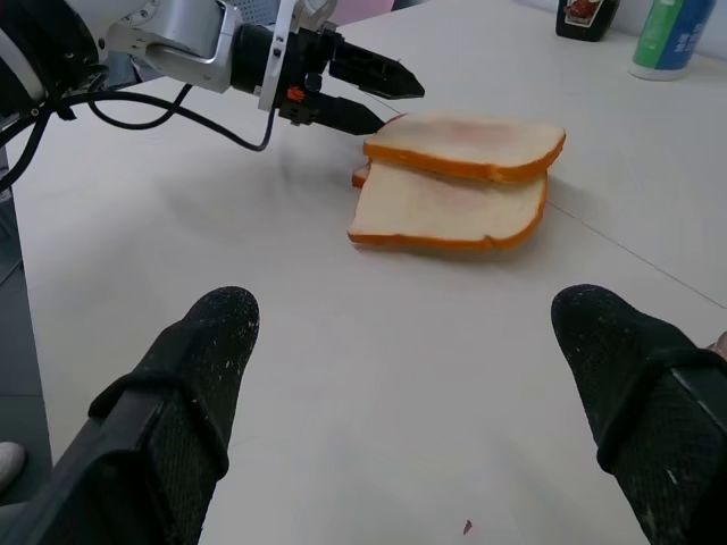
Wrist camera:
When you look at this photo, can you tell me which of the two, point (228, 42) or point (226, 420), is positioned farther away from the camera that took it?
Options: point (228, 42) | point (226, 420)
point (228, 42)
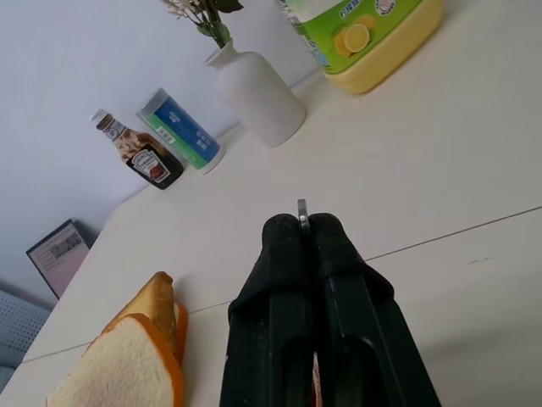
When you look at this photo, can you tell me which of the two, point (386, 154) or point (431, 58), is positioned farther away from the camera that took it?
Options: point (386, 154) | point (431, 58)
point (431, 58)
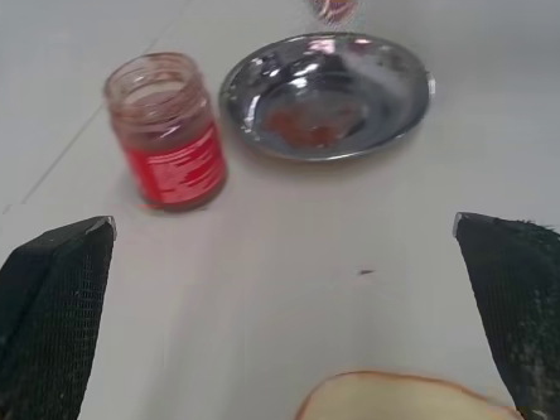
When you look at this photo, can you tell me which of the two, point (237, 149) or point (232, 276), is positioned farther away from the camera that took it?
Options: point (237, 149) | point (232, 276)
point (237, 149)
